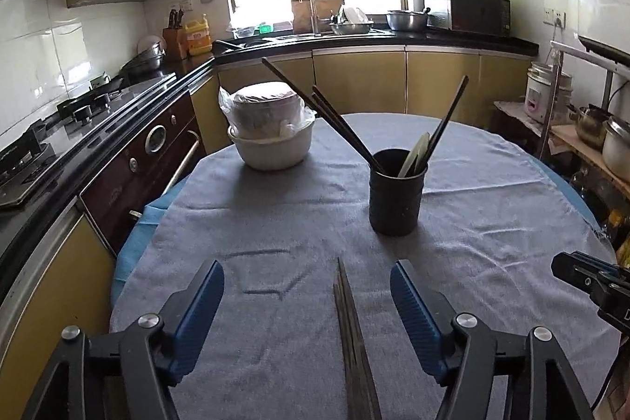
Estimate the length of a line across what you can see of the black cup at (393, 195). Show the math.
True span ≈ 12.7 cm
Opposite edges: (387, 235), (402, 149)
Span in the image = √((402 - 387)² + (235 - 149)²) = 87 px
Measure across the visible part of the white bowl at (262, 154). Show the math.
True span ≈ 14.7 cm
Opposite edges: (237, 149), (309, 145)
Span in the image = √((309 - 237)² + (149 - 145)²) = 72 px
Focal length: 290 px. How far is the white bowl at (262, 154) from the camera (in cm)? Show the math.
Distance = focal length × true span / span in the image = 290 × 14.7 / 72 = 59.2 cm
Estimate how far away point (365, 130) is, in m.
0.70
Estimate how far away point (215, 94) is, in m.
1.12
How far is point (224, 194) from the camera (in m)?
0.54
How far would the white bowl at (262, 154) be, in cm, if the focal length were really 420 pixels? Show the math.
Distance = focal length × true span / span in the image = 420 × 14.7 / 72 = 85.8 cm
